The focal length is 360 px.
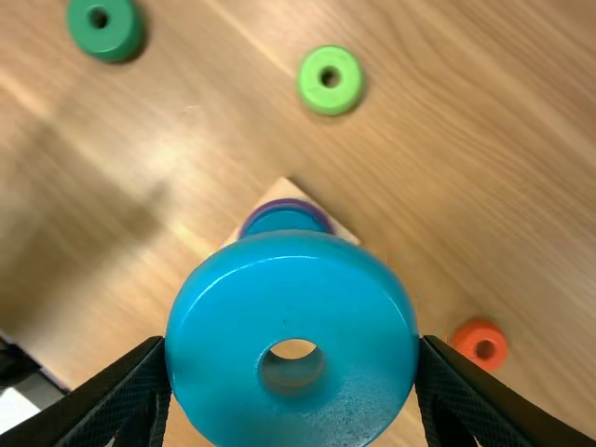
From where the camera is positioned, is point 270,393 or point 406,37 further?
point 406,37

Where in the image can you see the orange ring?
(481,345)

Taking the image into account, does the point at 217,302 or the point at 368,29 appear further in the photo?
the point at 368,29

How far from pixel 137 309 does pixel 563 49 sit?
0.422 metres

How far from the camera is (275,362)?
0.099 meters

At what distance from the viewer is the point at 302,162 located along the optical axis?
307mm

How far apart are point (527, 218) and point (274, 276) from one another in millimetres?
305

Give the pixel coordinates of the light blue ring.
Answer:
(298, 298)

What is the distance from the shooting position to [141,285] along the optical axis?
31.8 cm

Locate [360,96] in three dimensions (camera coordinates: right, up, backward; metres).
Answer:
(0.057, 0.107, -0.301)

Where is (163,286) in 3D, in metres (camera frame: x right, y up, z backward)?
(-0.113, -0.054, -0.318)

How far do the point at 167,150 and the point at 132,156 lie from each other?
0.031 metres

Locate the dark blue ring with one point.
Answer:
(284, 221)

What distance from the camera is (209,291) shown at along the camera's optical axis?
79mm

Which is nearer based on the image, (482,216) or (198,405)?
(198,405)

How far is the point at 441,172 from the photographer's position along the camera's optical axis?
30.4cm

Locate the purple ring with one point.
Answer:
[284,201]

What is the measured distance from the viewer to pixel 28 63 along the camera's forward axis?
306 millimetres

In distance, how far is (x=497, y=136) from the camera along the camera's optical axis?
0.985 feet

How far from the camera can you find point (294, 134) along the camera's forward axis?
1.000 ft

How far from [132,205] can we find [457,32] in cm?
31.0
